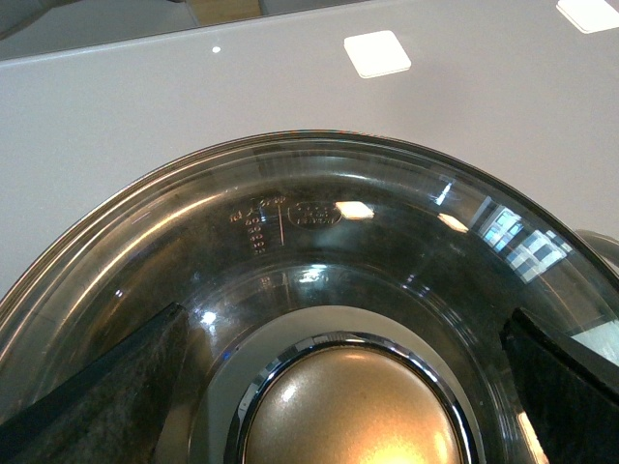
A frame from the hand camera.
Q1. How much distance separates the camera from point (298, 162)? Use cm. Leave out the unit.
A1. 18.0

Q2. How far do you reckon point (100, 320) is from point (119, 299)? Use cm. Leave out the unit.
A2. 1.1

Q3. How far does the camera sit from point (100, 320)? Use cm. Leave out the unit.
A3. 15.1

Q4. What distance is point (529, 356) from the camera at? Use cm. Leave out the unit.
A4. 8.9

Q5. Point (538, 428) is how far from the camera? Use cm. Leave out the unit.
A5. 8.7

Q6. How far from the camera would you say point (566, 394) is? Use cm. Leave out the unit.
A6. 7.9

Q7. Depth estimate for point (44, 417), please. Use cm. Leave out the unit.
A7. 6.3

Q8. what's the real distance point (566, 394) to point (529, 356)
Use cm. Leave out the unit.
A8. 1.1

